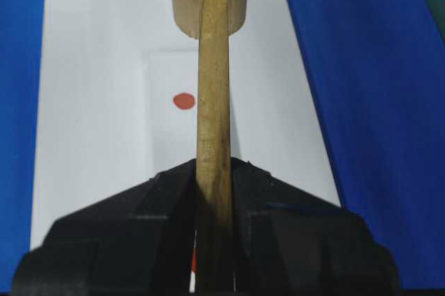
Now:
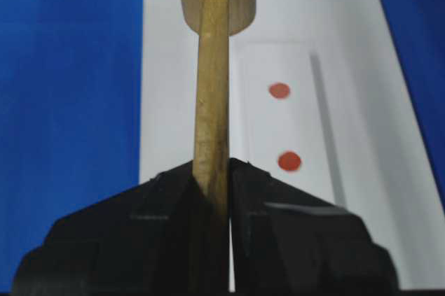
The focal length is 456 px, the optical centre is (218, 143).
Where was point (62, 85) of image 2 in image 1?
out of view
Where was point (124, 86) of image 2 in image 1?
[19, 96]
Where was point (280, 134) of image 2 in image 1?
[184, 147]
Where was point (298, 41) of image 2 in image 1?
hidden
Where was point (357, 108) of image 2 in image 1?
[264, 119]
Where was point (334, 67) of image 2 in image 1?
[242, 77]
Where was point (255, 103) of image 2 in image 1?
[159, 115]
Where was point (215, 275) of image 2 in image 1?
on the gripper
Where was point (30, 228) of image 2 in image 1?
out of view
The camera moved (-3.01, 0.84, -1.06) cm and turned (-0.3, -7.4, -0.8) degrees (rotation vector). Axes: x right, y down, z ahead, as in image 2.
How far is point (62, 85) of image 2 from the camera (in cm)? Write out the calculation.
Same point in image 1: out of view, so can't triangulate
Depth by eye ~ 40.4 cm
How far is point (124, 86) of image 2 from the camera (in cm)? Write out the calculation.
Same point in image 1: (19, 96)
Lens distortion: small
Corrected for the turn = (19, 96) rotated by (0.3, 7.4, 0.8) degrees = (86, 94)
Shift in x = 86 - 124 = -38 px
Pixels from centre = 86 - 218 = -132 px
Depth = (focal length * move right - pixels from centre * move ahead) / shift = (456 * (-3.01) - (-132) * (-1.06)) / (-38) = (-1372.56 - 139.92) / (-38) = -1512.48 / (-38) = 39.8 cm
